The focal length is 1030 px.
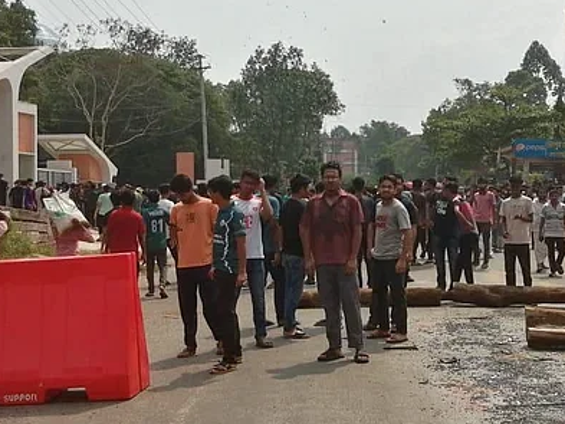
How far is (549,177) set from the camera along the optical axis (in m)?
56.9

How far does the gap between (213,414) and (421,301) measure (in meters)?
6.42

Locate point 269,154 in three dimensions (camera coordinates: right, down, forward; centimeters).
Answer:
(-91, -407, 7293)

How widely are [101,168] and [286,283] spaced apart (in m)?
41.7

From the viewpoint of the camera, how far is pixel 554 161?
179 feet

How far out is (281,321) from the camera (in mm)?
12332

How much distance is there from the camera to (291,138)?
2879 inches

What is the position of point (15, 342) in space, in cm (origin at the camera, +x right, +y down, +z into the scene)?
(-207, 101, 804)

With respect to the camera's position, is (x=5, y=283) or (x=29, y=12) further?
(x=29, y=12)

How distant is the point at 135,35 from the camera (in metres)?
63.2

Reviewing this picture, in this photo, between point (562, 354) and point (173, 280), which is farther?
point (173, 280)

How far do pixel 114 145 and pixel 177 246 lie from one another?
173 feet

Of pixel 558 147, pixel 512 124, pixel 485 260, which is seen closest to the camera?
pixel 485 260

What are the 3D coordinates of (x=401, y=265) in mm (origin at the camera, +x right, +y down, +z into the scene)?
(1202, 536, 10336)

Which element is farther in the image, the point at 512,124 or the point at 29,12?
the point at 512,124

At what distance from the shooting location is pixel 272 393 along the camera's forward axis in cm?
824

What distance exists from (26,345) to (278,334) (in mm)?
4187

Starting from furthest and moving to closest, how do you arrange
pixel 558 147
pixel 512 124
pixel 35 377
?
pixel 512 124, pixel 558 147, pixel 35 377

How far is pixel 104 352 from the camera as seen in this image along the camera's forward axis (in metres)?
8.04

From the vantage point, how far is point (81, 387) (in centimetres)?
803

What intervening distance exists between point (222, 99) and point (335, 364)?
6571cm

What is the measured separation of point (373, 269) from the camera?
1095 centimetres

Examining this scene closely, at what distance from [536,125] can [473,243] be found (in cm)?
5098
